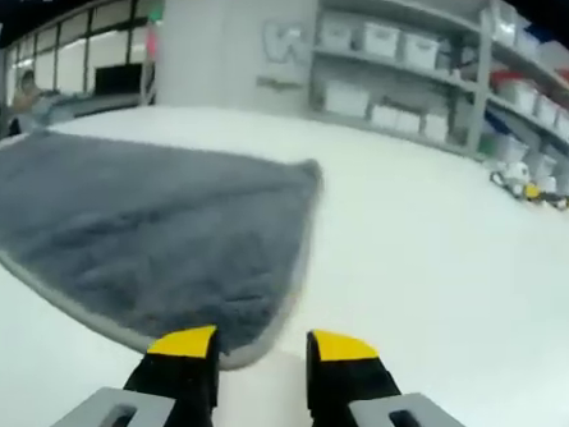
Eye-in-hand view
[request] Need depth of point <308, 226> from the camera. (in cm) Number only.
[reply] 23.7
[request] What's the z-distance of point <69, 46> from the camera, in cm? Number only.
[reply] 295.4
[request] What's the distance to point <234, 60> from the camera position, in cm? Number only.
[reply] 247.1
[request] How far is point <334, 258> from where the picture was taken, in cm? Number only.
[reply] 20.1
